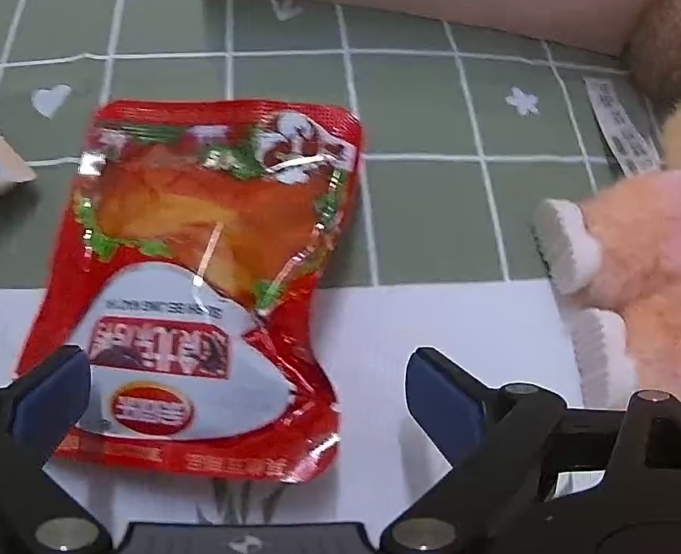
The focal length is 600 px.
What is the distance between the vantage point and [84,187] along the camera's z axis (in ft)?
0.599

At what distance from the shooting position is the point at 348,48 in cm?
23.2

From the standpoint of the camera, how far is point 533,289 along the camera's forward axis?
0.205 metres

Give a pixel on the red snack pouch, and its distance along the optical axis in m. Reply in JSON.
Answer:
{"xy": [208, 274], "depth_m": 0.168}

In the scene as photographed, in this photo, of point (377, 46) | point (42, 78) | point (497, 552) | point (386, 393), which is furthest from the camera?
point (377, 46)

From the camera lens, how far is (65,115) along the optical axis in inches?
8.02

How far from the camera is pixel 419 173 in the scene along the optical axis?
215 mm

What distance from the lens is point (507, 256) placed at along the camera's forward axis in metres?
0.208

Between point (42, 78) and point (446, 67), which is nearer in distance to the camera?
point (42, 78)

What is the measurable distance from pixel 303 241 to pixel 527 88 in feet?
0.420

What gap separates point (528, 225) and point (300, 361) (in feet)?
0.336

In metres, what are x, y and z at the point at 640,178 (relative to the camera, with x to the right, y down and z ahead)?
(0.108, -0.032, 0.195)

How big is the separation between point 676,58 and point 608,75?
0.037m

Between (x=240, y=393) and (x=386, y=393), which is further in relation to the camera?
(x=386, y=393)

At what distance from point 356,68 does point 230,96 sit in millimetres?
51

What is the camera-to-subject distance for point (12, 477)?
6.3cm

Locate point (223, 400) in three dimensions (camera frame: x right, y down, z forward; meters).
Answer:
(-0.031, 0.034, 0.159)

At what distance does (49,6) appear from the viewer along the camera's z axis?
223 mm
